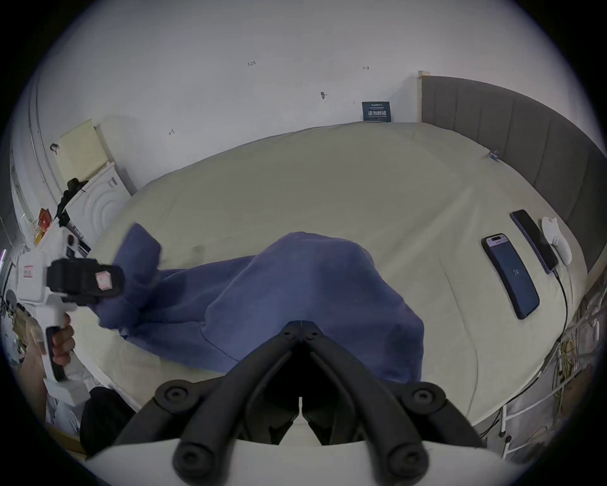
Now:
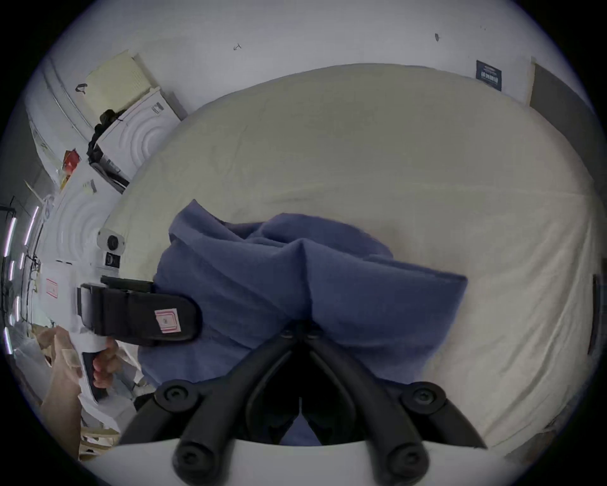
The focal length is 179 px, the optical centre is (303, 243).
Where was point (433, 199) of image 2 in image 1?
[219, 247]
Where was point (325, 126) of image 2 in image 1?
[194, 213]
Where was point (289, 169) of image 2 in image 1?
[169, 244]
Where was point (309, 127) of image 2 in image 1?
[187, 214]
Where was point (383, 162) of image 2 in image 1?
[206, 232]
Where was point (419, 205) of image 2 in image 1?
[210, 252]
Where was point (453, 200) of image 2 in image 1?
[231, 244]
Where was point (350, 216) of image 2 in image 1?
[181, 264]
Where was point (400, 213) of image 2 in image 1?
[200, 259]
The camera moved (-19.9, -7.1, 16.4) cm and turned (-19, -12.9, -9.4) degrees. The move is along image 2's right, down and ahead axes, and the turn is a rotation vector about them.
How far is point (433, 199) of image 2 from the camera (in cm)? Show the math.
Same point in image 1: (219, 247)
Lens distortion: too large to triangulate
Depth ≈ 14.2 cm
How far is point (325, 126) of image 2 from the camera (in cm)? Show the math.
Same point in image 1: (194, 213)
Lens distortion: too large to triangulate
Depth ≈ 24.0 cm
